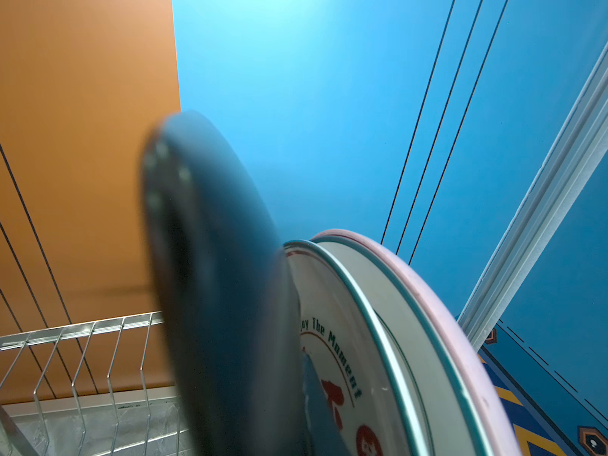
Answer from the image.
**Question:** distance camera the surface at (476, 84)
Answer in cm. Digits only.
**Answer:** 37.4

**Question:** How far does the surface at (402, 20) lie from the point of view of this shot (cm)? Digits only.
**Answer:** 31.0

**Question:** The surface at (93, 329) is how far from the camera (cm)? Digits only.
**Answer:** 21.6

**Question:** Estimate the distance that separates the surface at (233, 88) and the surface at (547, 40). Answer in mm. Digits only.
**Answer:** 422

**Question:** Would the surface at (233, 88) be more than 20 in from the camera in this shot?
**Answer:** No.

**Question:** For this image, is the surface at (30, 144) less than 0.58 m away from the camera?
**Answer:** Yes.

